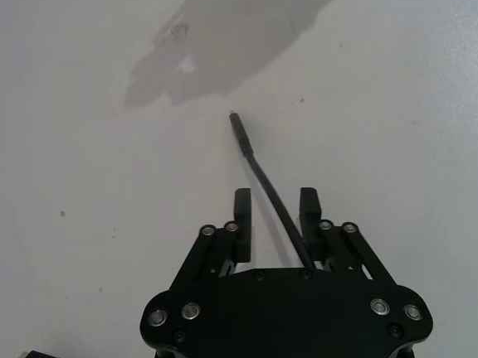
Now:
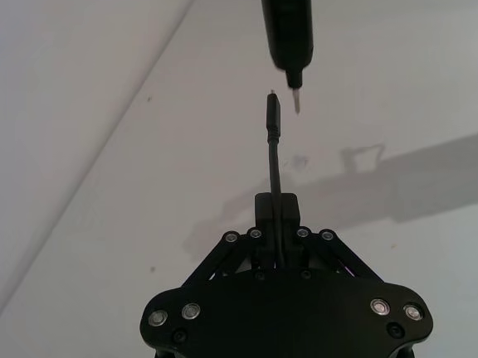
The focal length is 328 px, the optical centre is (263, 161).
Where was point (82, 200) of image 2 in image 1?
out of view
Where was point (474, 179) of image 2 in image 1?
[368, 12]
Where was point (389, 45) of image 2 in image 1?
out of view
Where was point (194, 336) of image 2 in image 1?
on the gripper
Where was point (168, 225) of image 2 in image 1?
[47, 176]
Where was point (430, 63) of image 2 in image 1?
out of view
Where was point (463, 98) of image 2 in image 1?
out of view
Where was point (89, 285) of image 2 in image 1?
out of view
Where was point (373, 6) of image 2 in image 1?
out of view
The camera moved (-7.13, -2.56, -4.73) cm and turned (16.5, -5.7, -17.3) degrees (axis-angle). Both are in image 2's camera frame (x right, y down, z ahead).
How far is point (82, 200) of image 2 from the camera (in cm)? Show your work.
Match in image 1: out of view, so can't triangulate
Estimated depth ≈ 40.1 cm
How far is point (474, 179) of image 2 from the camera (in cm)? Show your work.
Match in image 1: (368, 12)
Lens distortion: small
With the camera's turn undone = (368, 12) rotated by (-16.5, 5.7, 17.3) degrees = (421, 151)
Disparity in x = 421 − 474 = -53 px
Pixels from centre = 421 − 263 = 158 px
Depth = (focal length × move right − pixels from centre × move ahead) / disparity = (328 × (-7.13) − 158 × (-4.73)) / (-53) = (-2338.64 − (-747.34)) / (-53) = -1591.3 / (-53) = 30.0 cm
